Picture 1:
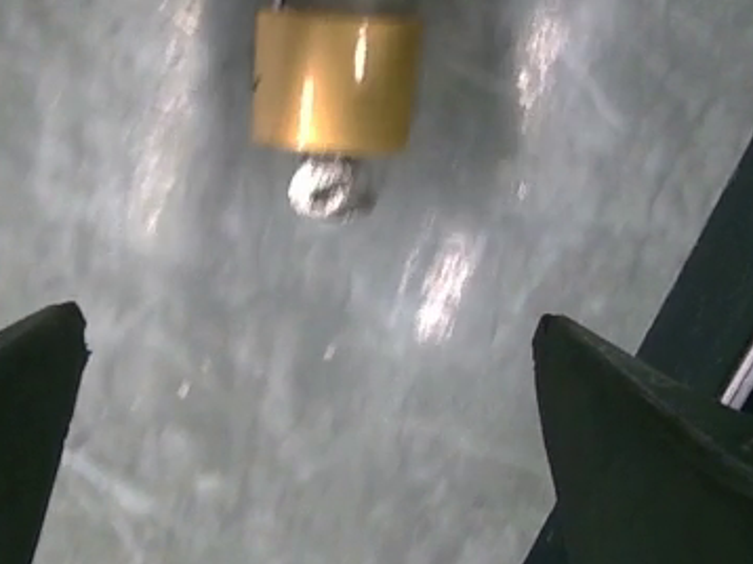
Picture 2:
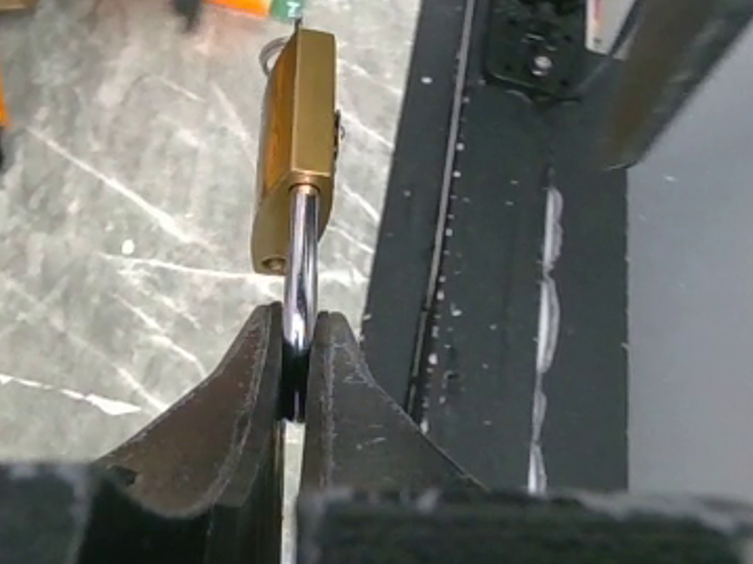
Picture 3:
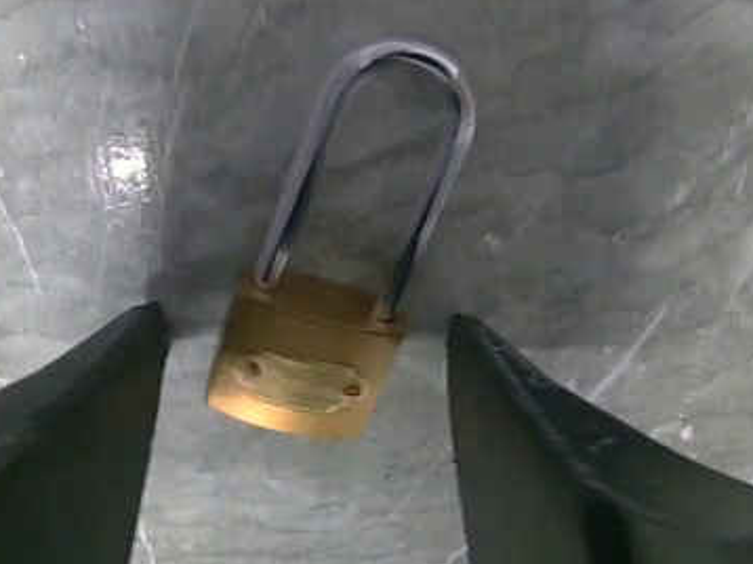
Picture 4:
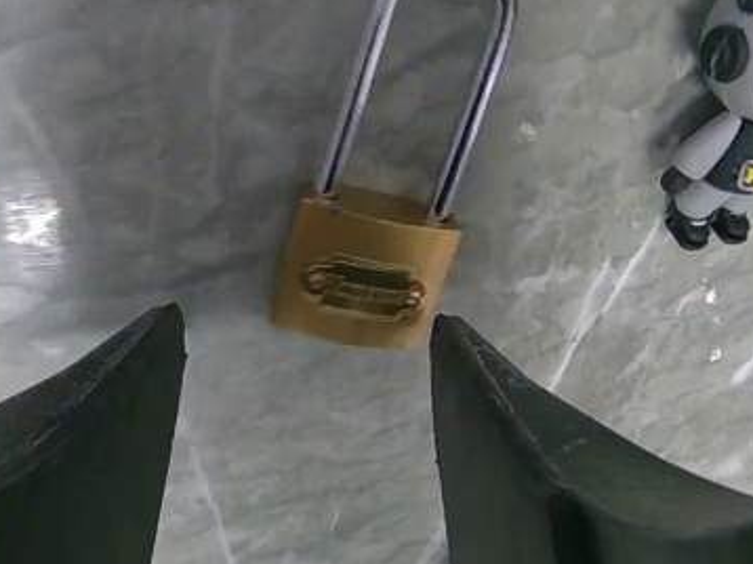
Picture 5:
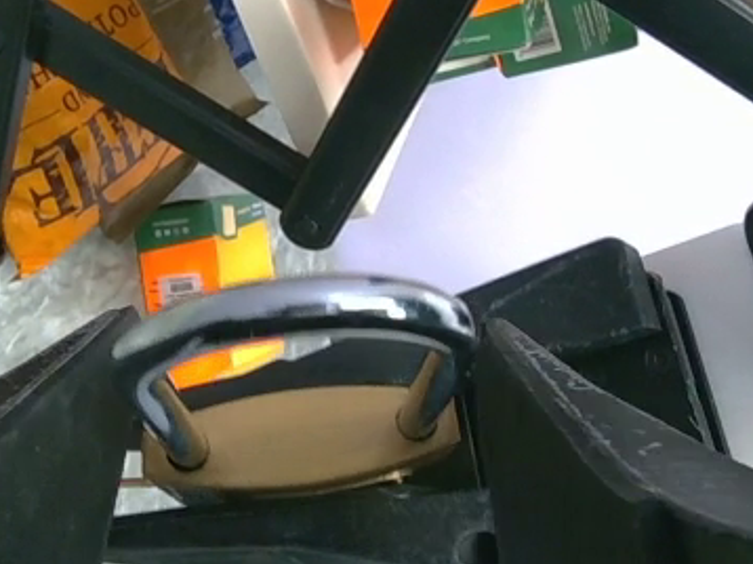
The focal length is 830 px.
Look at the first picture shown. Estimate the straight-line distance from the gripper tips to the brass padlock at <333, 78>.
6.1 centimetres

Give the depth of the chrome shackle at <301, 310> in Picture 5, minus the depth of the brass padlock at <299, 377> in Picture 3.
-4.7 centimetres

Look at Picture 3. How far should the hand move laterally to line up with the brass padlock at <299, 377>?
left by 0.1 centimetres

